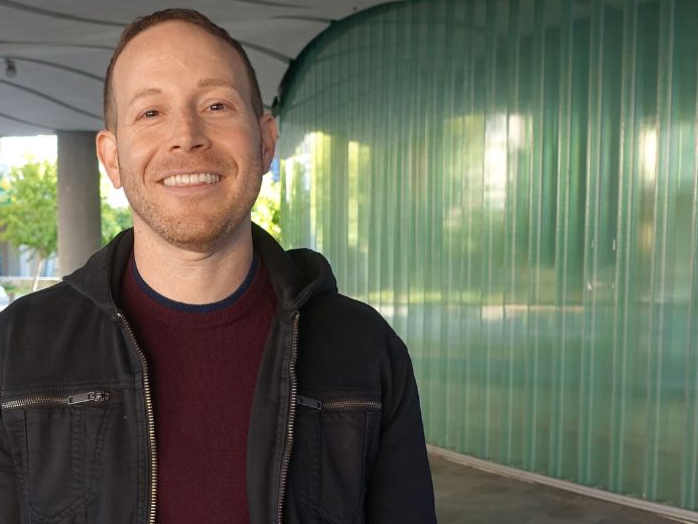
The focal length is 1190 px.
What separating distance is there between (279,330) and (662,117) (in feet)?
20.6

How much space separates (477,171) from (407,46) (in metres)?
1.51

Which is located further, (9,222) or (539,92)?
(9,222)

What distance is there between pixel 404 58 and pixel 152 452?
8.78 m

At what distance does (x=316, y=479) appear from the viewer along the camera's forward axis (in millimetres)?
1615

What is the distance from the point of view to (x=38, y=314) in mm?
1644

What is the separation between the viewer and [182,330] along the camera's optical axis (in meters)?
1.65

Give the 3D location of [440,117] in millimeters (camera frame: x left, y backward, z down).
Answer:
(-690, -9585, -1110)

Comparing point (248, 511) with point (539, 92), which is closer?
point (248, 511)

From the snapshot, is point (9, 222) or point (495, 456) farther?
point (9, 222)

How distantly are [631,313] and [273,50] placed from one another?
604 cm

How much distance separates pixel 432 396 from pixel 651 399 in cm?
266

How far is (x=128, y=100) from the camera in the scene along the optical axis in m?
1.59

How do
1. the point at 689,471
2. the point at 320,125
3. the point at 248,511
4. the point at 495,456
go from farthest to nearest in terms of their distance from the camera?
the point at 320,125
the point at 495,456
the point at 689,471
the point at 248,511

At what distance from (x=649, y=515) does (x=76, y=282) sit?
6490 mm

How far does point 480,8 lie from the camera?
29.6ft

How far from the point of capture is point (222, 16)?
9.48 meters

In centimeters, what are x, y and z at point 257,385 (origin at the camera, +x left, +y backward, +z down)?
(12, -160, 17)

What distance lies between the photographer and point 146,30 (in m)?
1.61

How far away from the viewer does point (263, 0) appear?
8.87 metres

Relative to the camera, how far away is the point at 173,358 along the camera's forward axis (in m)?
1.63

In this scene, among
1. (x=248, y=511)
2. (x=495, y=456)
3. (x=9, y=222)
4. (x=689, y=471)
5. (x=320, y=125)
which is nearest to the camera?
(x=248, y=511)

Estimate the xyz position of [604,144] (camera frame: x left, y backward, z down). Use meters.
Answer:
(-1.59, -7.90, -0.72)
